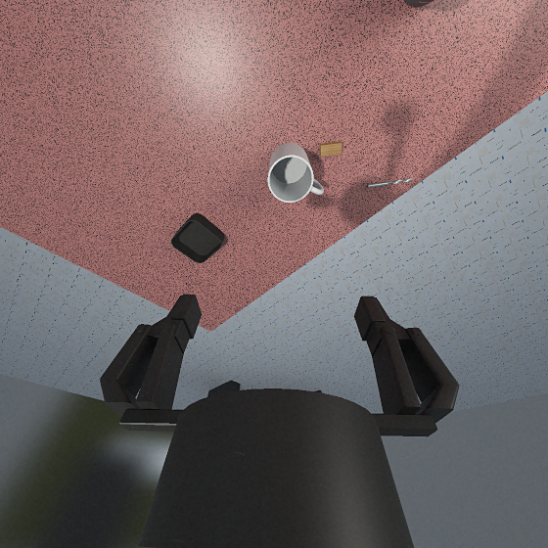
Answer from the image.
**depth from camera for the block at (330, 149)
A. 27.0 in
B. 16.6 in**
B.

**How far away from the viewer does the tray at (198, 239) sit?
A. 22.9 in
B. 42.1 in
C. 12.5 in
D. 6.8 in**
A.

**The mug at (292, 174) or point (18, 279), which one's closer?
A. the mug at (292, 174)
B. point (18, 279)**
A.

